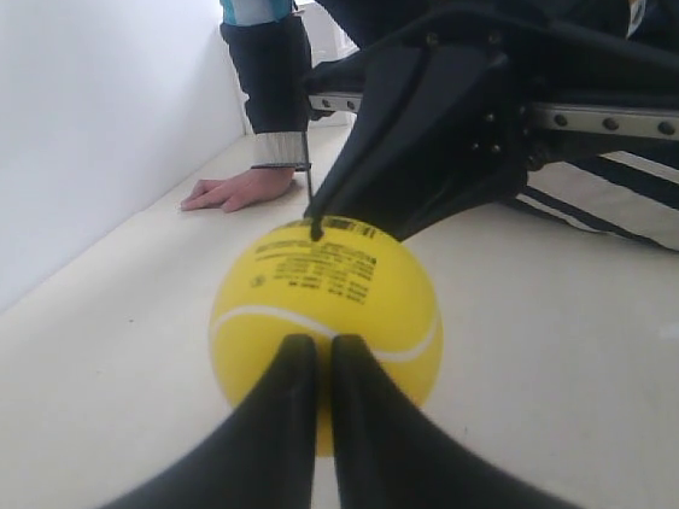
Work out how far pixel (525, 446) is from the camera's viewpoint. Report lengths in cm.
37.1 cm
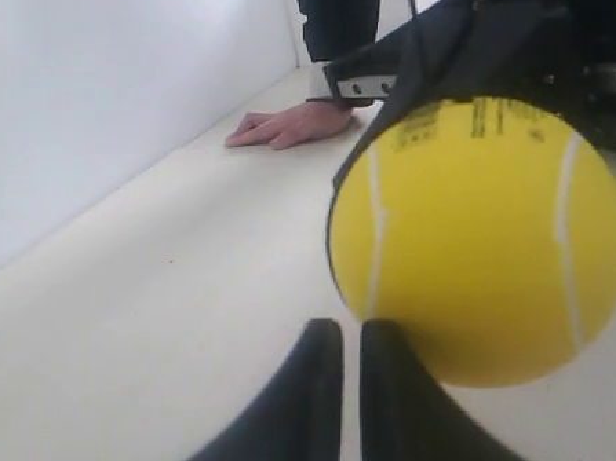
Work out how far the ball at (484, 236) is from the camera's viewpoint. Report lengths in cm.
12.3 cm
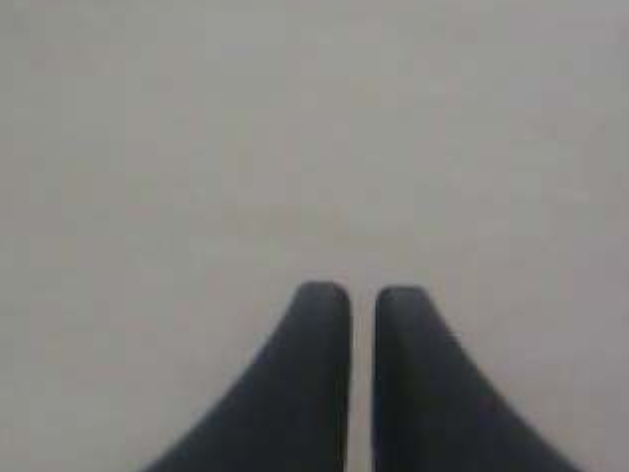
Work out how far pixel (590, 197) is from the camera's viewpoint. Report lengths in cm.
44.2 cm
